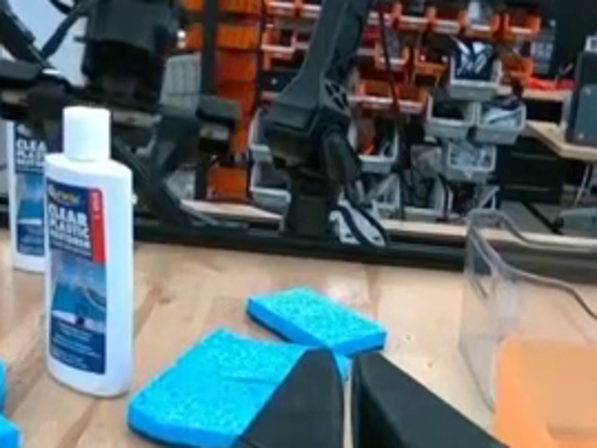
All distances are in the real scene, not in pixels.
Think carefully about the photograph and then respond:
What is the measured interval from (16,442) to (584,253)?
595 millimetres

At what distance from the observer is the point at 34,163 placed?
24.54 inches

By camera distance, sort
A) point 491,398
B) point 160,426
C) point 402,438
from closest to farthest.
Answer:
point 402,438, point 160,426, point 491,398

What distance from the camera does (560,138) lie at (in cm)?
232.1

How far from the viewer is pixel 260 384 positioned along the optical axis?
0.449 m

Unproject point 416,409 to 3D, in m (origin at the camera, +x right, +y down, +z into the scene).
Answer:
(0.013, 0.021, 0.083)

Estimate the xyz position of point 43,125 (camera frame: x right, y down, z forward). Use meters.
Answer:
(-0.184, -0.071, 0.516)

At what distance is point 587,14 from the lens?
3.722 meters

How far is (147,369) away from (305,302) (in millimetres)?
161

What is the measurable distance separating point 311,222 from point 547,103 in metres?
2.104

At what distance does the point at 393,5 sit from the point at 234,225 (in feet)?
4.779

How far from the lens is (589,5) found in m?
3.718

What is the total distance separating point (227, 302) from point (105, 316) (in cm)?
21.5

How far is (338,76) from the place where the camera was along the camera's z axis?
74.5 cm

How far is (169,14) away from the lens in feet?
1.679

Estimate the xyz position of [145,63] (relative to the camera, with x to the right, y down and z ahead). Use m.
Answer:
(-0.110, -0.114, 0.515)

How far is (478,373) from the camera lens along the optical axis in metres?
0.531

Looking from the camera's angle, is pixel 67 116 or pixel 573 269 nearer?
pixel 67 116

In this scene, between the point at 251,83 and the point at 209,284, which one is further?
the point at 251,83

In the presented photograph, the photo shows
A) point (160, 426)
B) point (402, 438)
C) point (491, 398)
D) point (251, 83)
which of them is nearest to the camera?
point (402, 438)

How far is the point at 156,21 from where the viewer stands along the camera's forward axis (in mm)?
505

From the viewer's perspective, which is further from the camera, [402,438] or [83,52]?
[83,52]
